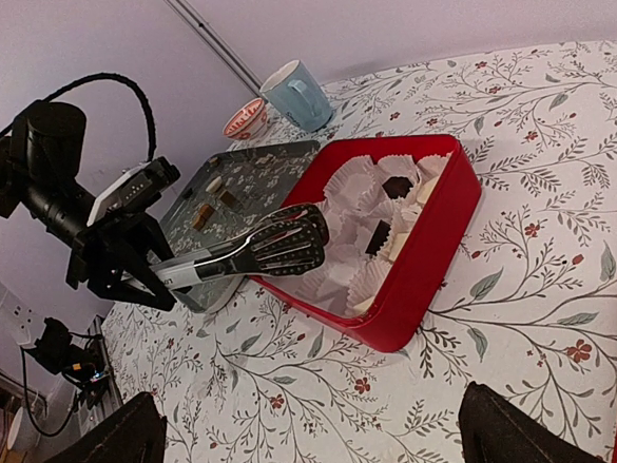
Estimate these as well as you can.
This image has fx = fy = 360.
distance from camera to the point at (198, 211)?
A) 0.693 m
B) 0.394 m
A) 0.693 m
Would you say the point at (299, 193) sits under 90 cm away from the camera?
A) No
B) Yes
B) Yes
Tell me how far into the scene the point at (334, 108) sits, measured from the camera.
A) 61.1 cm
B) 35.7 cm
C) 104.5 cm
A) 61.1 cm
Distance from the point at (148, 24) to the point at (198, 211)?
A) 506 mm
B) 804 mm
A) 506 mm
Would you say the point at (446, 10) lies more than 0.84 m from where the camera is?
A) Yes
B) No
B) No
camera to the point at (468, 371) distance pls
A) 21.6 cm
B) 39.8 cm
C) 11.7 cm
A) 21.6 cm
